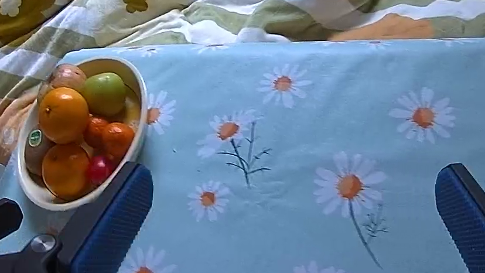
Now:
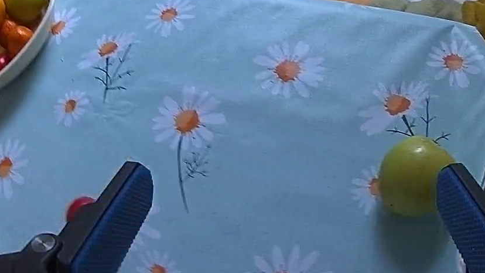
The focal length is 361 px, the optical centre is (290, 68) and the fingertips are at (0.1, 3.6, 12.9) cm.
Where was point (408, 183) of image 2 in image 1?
out of view
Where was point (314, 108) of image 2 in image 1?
[457, 146]
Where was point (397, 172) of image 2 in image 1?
out of view
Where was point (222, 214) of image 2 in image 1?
[413, 260]
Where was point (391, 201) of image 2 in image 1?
out of view
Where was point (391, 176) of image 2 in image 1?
out of view
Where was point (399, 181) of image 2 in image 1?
out of view
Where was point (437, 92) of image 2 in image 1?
out of view
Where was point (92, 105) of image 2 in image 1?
[234, 193]
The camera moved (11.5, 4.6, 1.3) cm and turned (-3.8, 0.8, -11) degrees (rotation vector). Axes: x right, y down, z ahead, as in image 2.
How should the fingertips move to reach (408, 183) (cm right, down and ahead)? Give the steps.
In image 1: out of view, so can't triangulate
Depth by eye ~ 21.2 cm
Right of the camera ~ 7.5 cm
Down from the camera ~ 7.2 cm
From the fingertips = (right, down, depth) - fingertips = (7.5, 7.2, 21.2) - (0.1, 3.6, 12.9) = (7.4, 3.6, 8.3) cm
Between the fingers? no
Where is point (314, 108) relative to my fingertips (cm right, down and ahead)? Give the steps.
In image 1: (457, 146)
Lens distortion: too large to triangulate
Depth by eye ~ 29.3 cm
Right of the camera = (x - centre x) * depth / focal length = (314 - 290) * 29.3 / 361 = 1.9 cm
Down from the camera = (y - centre y) * depth / focal length = (108 - 68) * 29.3 / 361 = 3.2 cm
From the fingertips = (right, down, depth) - fingertips = (1.9, 3.2, 29.3) - (0.1, 3.6, 12.9) = (1.8, -0.4, 16.4) cm
Between the fingers? no
